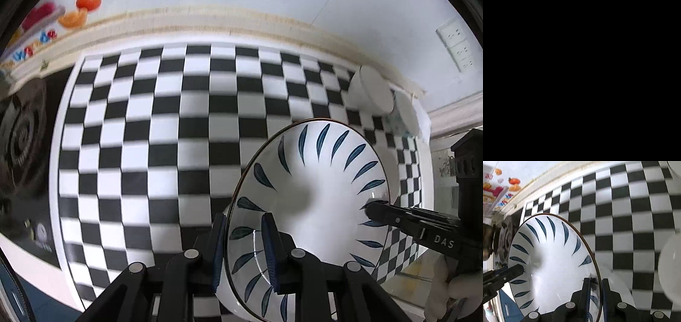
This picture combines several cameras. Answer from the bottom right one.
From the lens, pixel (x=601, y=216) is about 264 millimeters away.
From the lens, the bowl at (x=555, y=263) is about 162 millimeters away.
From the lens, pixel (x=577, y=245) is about 134 millimeters away.
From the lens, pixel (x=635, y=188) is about 220 millimeters away.
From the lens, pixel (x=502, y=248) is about 564 millimeters away.
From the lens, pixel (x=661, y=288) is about 170 millimeters away.
